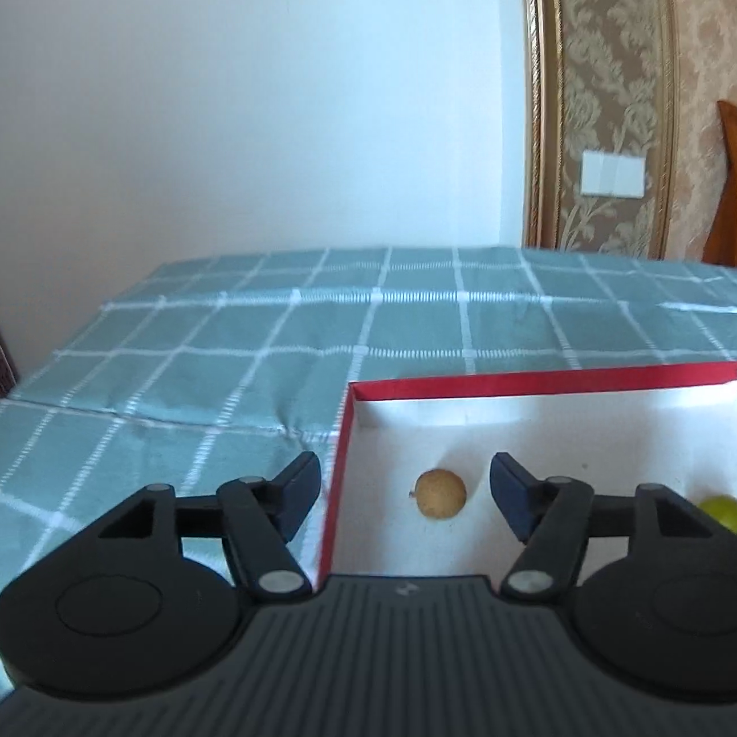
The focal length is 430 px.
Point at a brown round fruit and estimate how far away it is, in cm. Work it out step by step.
Pixel: (438, 493)
Edges: (417, 503), (464, 483)
Size in the image = √((464 − 417)² + (503 − 483)²) = 51 px
Real size ≈ 2.6 cm
Distance = focal length × real size ÷ size in the image = 430 × 2.6 ÷ 51 = 21.9 cm
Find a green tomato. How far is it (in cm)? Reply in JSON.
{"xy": [726, 509], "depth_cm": 16.1}
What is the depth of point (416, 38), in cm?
63.0
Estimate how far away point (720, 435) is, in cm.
24.1
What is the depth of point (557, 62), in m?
0.612
